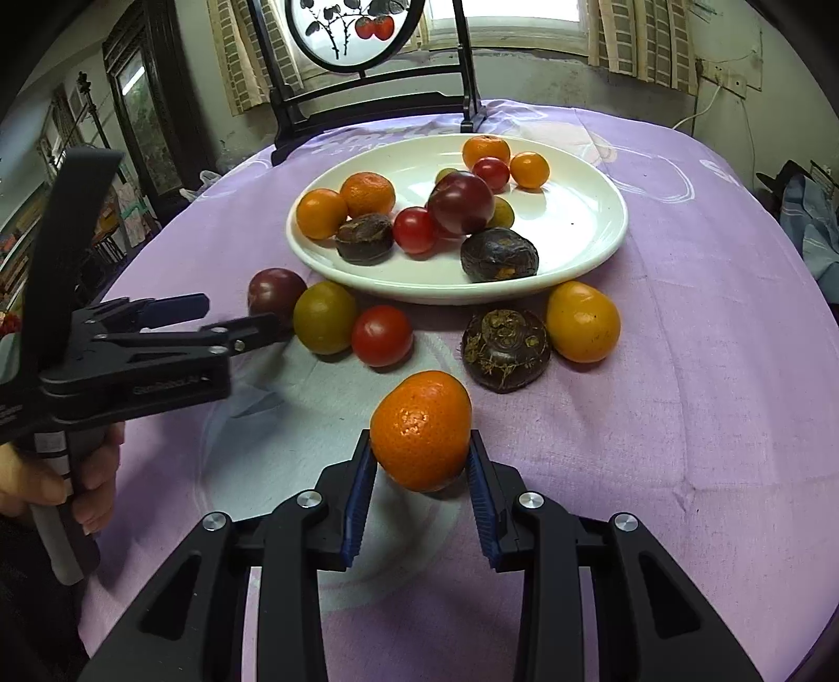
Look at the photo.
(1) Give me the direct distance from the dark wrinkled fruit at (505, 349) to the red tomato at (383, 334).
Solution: ~56 millimeters
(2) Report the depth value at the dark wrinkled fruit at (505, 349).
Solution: ~137 millimeters
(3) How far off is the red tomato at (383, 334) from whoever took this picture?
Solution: ~150 millimeters
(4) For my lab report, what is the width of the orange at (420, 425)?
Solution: ~36 millimeters
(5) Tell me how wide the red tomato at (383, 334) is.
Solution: ~30 millimeters
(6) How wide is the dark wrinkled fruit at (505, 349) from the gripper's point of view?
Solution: ~40 millimeters
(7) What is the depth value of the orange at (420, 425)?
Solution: ~95 millimeters
